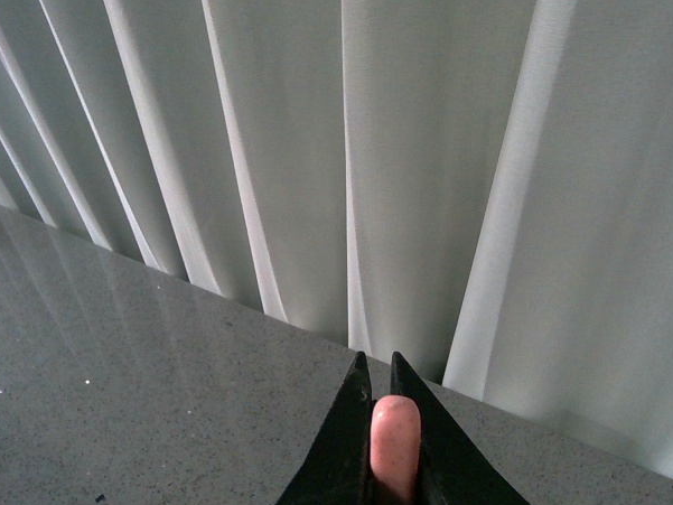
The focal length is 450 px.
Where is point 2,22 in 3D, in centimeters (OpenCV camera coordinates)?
(-44.7, -30.7, 59.3)

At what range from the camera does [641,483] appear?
14.77 inches

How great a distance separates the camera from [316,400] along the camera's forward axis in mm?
483

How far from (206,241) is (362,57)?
0.37m

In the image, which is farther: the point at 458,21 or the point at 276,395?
the point at 276,395

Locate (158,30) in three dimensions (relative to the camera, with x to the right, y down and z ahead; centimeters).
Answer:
(-18.0, -22.4, 44.9)

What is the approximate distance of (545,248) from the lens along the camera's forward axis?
33.8 cm

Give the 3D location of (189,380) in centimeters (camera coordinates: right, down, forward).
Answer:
(-17.5, 15.3, 52.4)

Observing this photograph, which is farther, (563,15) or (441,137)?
(441,137)

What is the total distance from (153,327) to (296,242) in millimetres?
260

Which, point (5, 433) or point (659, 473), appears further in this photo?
point (5, 433)

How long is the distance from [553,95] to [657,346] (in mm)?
250

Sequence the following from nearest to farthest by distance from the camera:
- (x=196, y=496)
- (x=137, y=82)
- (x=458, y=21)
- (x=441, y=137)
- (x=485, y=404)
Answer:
(x=458, y=21) → (x=441, y=137) → (x=196, y=496) → (x=485, y=404) → (x=137, y=82)

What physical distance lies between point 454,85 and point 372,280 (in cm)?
20.0

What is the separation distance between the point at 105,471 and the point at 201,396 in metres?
0.12

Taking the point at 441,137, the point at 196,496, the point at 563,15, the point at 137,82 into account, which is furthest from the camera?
the point at 137,82

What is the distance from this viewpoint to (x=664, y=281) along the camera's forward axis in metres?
0.35

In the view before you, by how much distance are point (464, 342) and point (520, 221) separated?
15.4 centimetres

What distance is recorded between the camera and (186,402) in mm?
494

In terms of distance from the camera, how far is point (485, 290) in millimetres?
382

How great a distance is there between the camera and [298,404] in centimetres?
48.0

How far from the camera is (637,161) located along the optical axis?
0.964 ft

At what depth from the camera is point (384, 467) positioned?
0.07 meters
